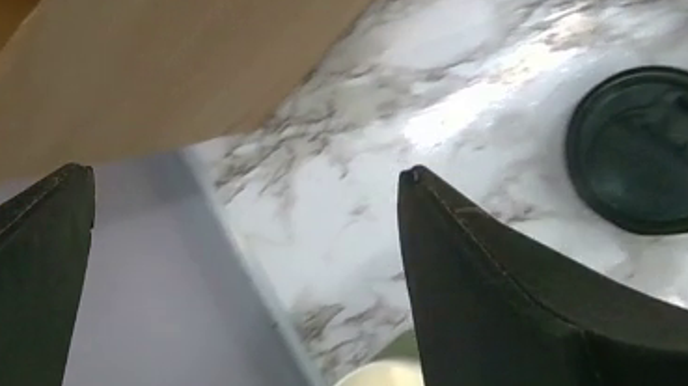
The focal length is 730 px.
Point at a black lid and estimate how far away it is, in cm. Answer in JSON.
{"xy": [657, 144], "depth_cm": 40.0}
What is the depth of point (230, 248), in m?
0.547
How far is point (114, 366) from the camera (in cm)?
41.2
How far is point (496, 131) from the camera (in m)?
0.458
